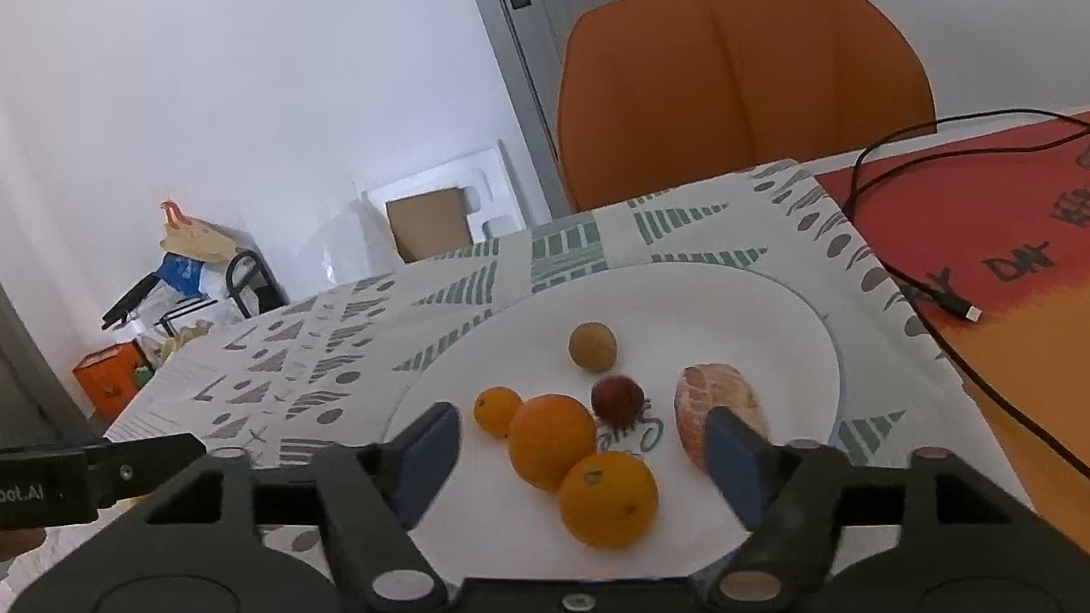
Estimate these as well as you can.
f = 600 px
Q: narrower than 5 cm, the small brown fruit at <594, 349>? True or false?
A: True.
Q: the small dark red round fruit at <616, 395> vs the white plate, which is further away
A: The white plate.
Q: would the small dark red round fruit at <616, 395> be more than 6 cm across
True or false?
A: False.
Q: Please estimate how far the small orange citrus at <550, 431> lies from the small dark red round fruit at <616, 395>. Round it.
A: 4 cm.
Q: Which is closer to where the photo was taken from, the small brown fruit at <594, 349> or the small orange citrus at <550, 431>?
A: The small orange citrus.
